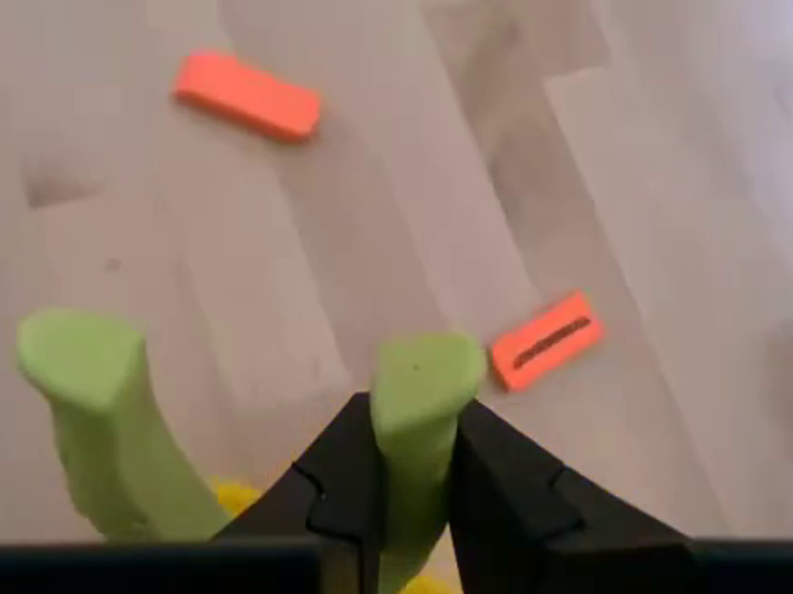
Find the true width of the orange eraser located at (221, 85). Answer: Around 22 millimetres
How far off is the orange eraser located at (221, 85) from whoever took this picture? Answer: Around 236 millimetres
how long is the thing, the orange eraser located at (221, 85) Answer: Around 58 millimetres
